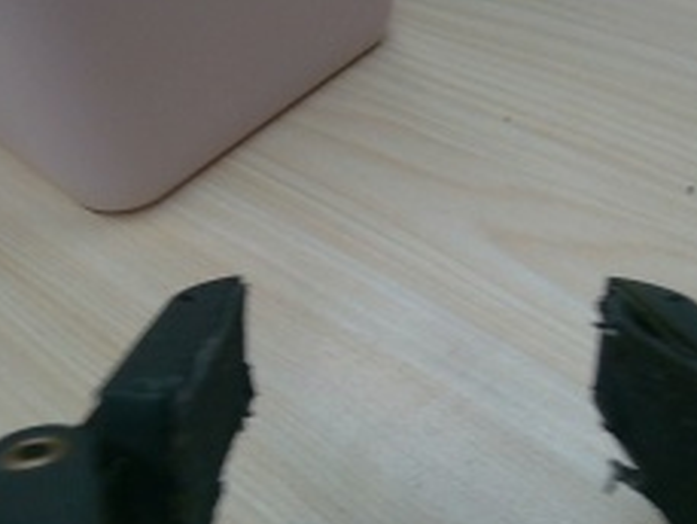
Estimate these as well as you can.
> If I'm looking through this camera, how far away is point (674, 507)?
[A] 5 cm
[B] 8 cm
[B]
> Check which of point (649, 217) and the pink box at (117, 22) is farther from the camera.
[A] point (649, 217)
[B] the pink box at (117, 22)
[A]
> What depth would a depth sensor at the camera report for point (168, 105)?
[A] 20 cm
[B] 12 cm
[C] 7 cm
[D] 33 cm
[A]
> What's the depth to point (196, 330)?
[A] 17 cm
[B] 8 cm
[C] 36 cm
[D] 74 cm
[B]
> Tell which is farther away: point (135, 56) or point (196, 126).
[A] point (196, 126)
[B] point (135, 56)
[A]
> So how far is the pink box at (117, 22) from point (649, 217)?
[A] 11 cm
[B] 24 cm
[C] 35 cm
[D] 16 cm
[D]
